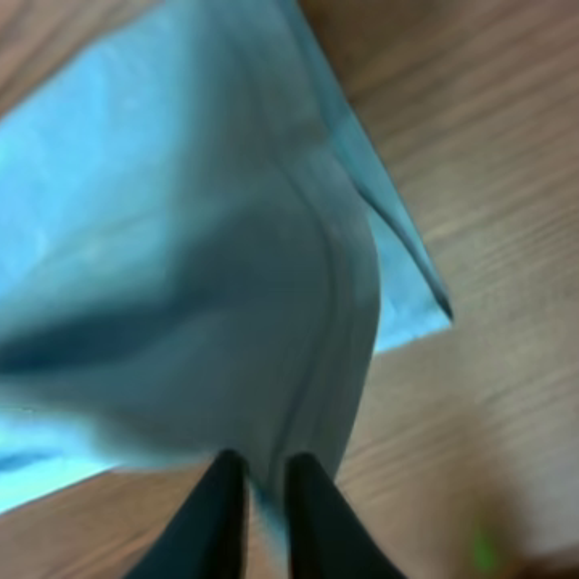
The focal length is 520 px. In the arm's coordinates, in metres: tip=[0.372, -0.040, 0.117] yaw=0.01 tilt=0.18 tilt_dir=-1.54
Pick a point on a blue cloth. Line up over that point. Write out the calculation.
Blue cloth: pixel (95, 312)
Where the gripper would land: (265, 195)
Error right in the picture ≈ -0.074 m
Error up in the picture ≈ -0.056 m
Picture right, in the arm's axes = (cos(yaw), sin(yaw)) = (cos(0.01), sin(0.01)) = (1.000, 0.010)
Picture up, in the arm's axes = (-sin(yaw), cos(yaw)) = (-0.010, 1.000)
Move = error right · picture right + error up · picture up = -0.074 · (1.000, 0.010) + (-0.056) · (-0.010, 1.000) = (-0.073, -0.057) m
Goal = tip + move = (0.372, -0.040) + (-0.073, -0.057) = (0.299, -0.097) m
Length of the move = √((-0.073)² + (-0.057)²) = 0.093 m
Lined up before the move (within 0.02 m)? 0.093 ≥ 0.02, so no
